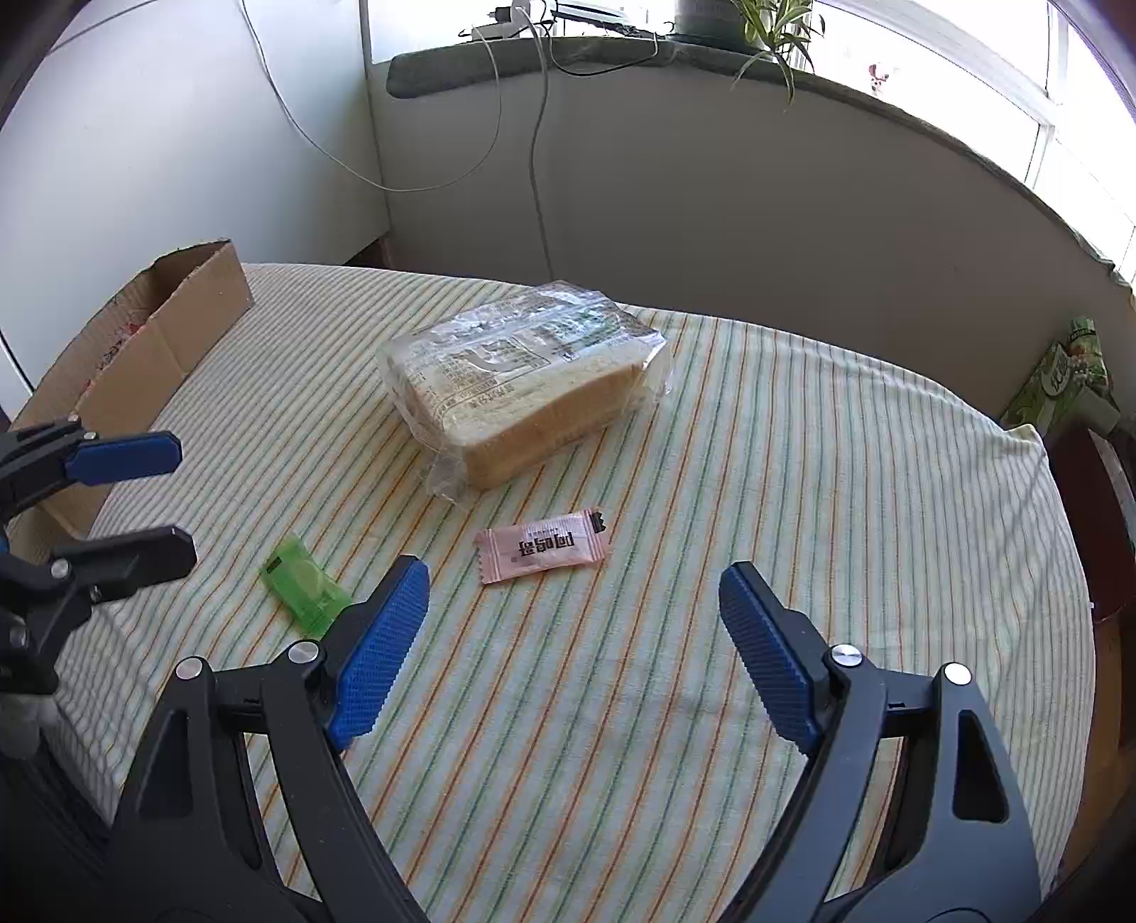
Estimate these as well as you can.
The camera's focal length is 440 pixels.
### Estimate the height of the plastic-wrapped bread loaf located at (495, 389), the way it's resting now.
About 3.9 cm.

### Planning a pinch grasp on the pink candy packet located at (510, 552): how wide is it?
About 1.8 cm.

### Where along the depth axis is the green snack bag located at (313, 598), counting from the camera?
About 14.2 cm.

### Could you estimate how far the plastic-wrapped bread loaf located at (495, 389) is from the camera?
About 16.1 cm.

